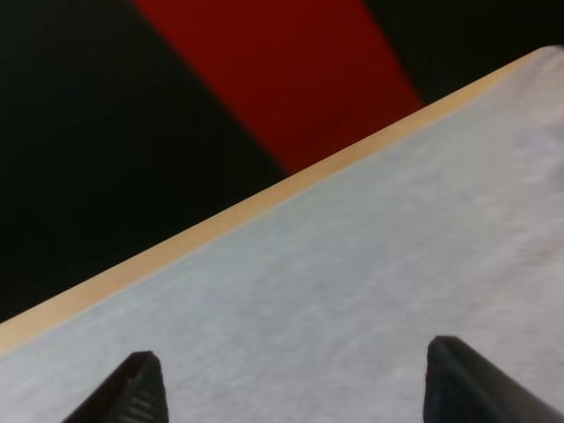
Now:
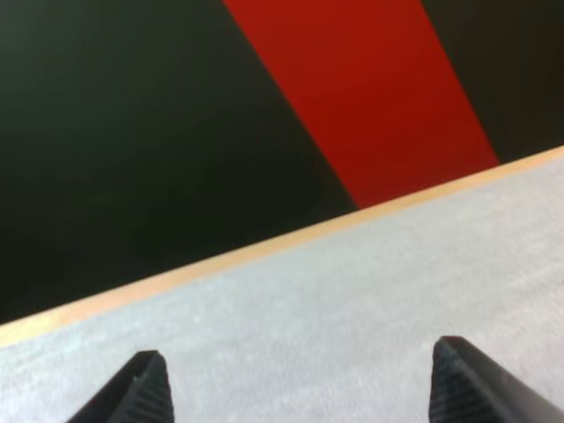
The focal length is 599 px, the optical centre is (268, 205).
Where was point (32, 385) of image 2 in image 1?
out of view
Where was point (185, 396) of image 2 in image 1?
out of view
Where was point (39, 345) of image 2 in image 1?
out of view
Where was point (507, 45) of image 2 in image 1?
out of view
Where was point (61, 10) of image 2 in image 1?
out of view
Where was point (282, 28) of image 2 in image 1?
out of view
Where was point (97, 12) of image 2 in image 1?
out of view
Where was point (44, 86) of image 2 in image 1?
out of view
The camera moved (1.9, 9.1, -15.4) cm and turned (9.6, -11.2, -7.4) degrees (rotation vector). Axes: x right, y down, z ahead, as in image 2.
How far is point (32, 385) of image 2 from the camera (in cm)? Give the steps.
Same point in image 1: out of view, so can't triangulate
Estimated depth ≈ 63.5 cm
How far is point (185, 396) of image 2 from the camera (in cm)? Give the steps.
Same point in image 1: out of view, so can't triangulate
Estimated depth ≈ 57.8 cm
